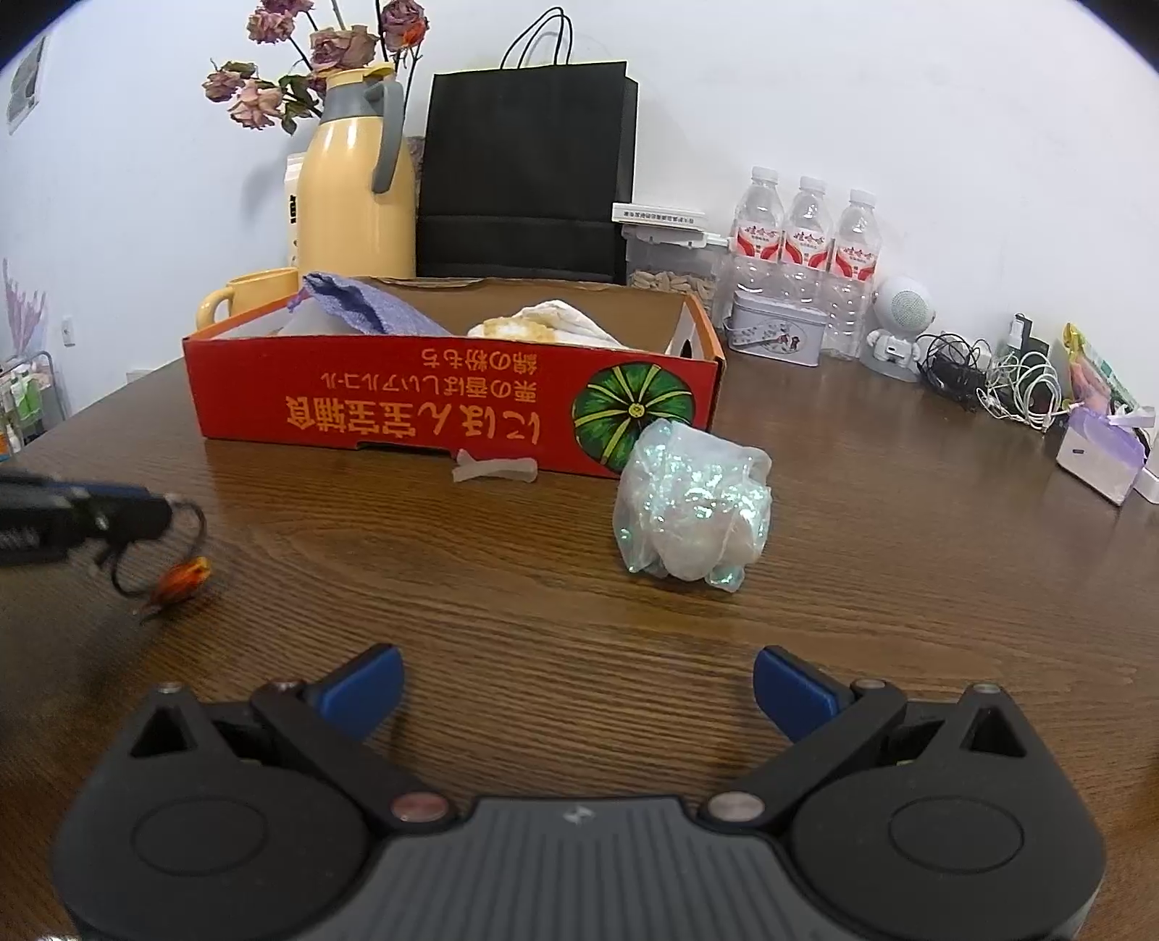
Of the red box at (450,406) and the orange tag at (185,577), the camera is farther from the red box.
The true width of the iridescent bag at (692,511) is 2.3 in.
Looking through the camera, the iridescent bag at (692,511) is about 7.1 in away.
